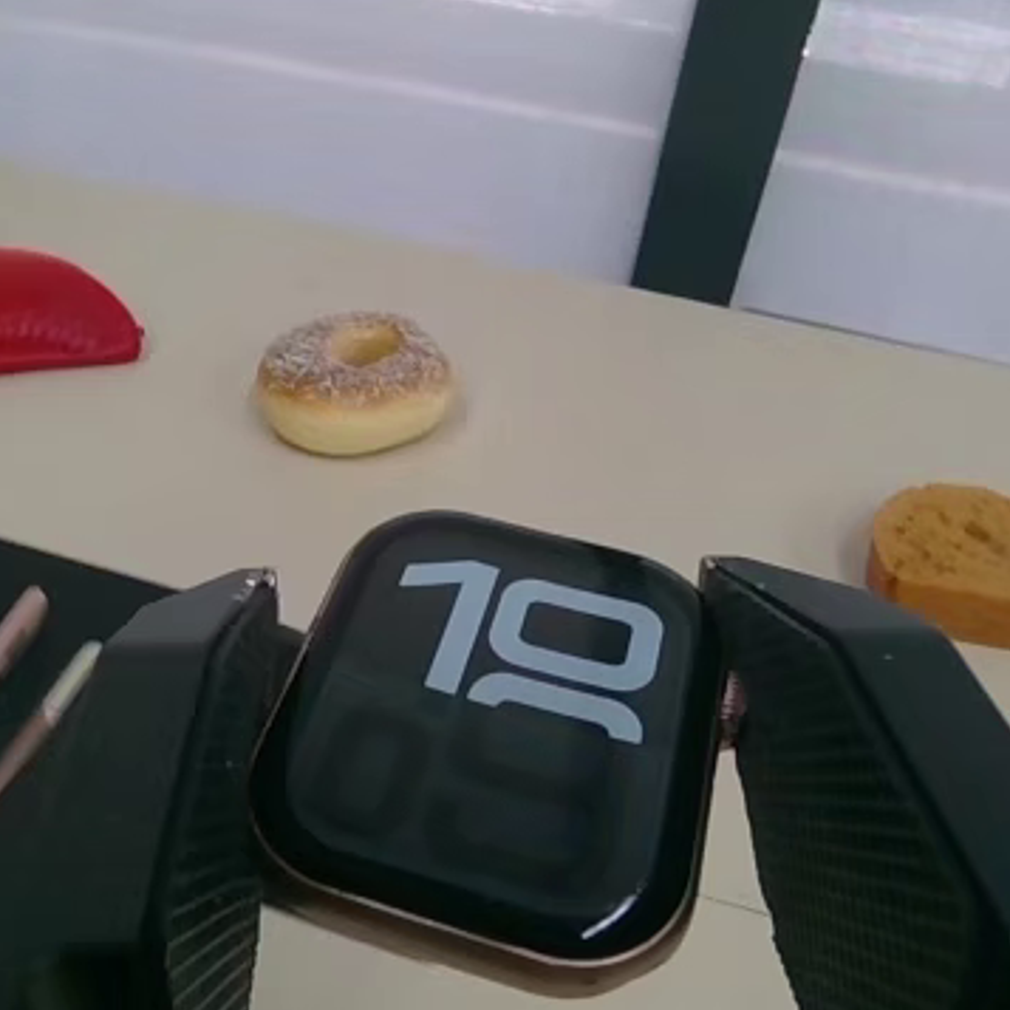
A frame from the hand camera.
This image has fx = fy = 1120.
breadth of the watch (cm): 3.5
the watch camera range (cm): 9.0
